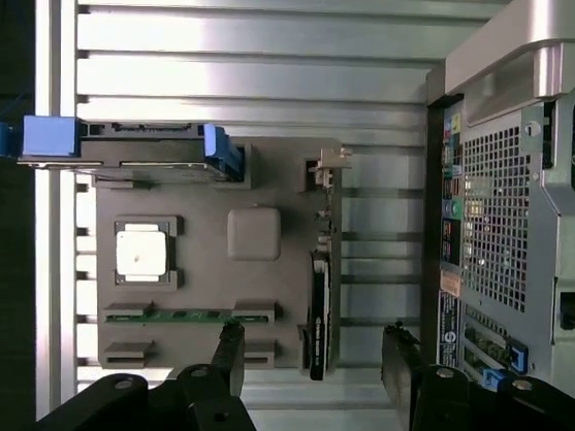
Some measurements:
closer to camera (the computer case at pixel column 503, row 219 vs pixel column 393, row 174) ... computer case at pixel column 503, row 219
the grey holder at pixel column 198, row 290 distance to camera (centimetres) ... 36.6
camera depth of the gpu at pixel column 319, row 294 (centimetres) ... 29.1
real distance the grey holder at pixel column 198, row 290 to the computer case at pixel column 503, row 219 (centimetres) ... 25.2
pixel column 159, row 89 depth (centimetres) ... 36.6
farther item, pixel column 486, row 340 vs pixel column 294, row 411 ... pixel column 294, row 411
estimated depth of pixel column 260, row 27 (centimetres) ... 36.4
